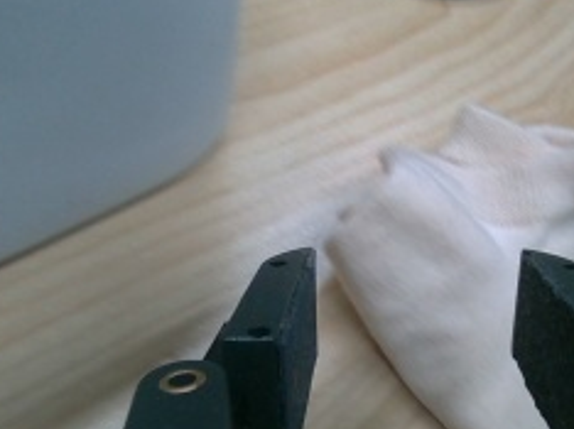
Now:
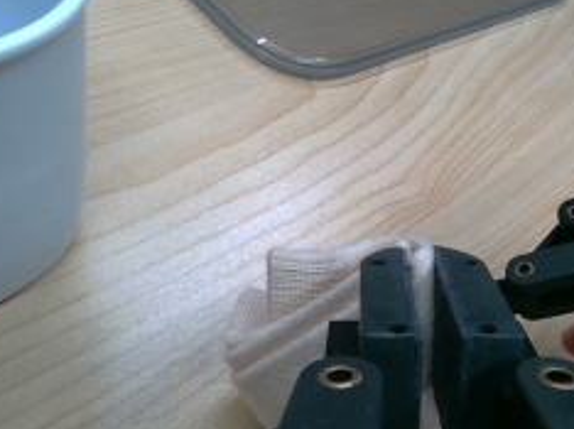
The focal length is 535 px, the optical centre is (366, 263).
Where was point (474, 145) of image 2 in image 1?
out of view
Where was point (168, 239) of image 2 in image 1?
[306, 143]
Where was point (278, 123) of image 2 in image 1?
[412, 39]
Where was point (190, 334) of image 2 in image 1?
[326, 233]
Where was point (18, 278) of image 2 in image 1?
[174, 164]
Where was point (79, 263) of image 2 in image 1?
[225, 160]
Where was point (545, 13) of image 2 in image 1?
out of view
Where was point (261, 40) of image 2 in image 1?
out of view
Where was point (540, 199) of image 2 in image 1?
out of view
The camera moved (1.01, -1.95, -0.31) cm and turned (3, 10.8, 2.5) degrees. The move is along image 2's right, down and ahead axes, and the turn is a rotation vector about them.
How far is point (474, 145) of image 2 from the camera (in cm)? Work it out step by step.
In image 1: out of view, so can't triangulate
Estimated depth ≈ 24.9 cm
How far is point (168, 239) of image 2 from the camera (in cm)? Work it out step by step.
In image 1: (306, 143)
Lens distortion: small
With the camera's turn undone = (306, 143) rotated by (-3, -10.8, -2.5) degrees = (197, 173)
Parallax in y = 173 - 239 = -66 px
Pixels from centre = 173 - 263 = -90 px
Depth = (focal length × move down - pixels from centre × move ahead) / parallax = (535 × (-1.95) - (-90) × (-0.31)) / (-66) = (-1043.25 - 27.9) / (-66) = -1071.15 / (-66) = 16.2 cm
